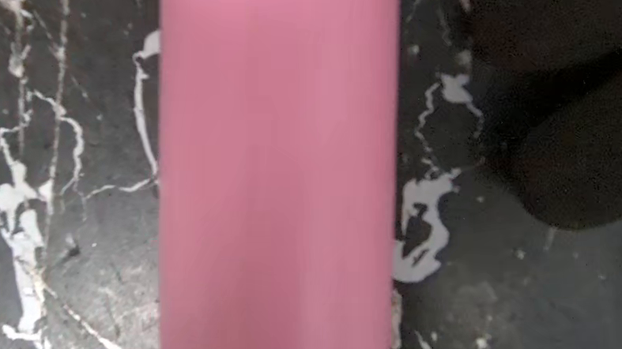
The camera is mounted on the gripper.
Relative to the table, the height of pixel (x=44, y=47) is 0.0 inches.
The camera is 4.0 inches above the table.
